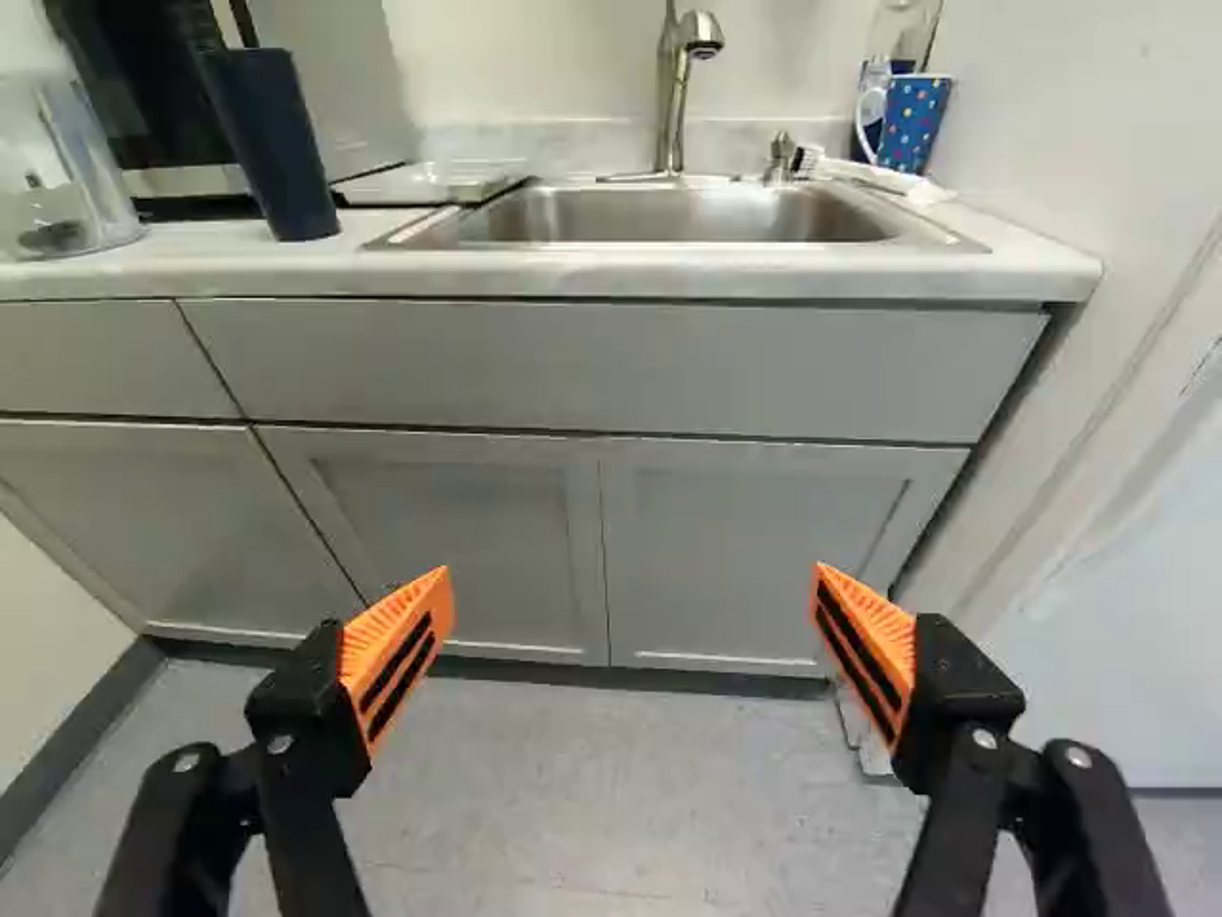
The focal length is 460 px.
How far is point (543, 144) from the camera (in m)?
0.861
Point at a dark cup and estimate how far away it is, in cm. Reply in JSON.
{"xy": [252, 85], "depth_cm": 41.1}
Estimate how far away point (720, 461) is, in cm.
57.1
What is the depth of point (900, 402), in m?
0.502
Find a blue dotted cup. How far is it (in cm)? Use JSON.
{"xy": [919, 96], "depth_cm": 65.0}
